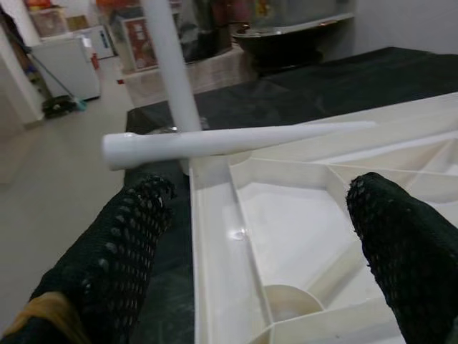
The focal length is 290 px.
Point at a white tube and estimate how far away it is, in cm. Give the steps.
Position in the image: (127, 150)
Opposite edges: (104, 153), (340, 131)
Size in pixels = sqrt((340 - 104)**2 + (153 - 131)**2) = 237 px
Actual size ~ 30.8 cm
Depth = focal length * actual size / size in pixels = 290 * 30.8 / 237 = 37.7 cm
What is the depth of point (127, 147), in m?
0.365
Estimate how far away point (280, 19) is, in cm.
94.8
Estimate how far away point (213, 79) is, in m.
1.261
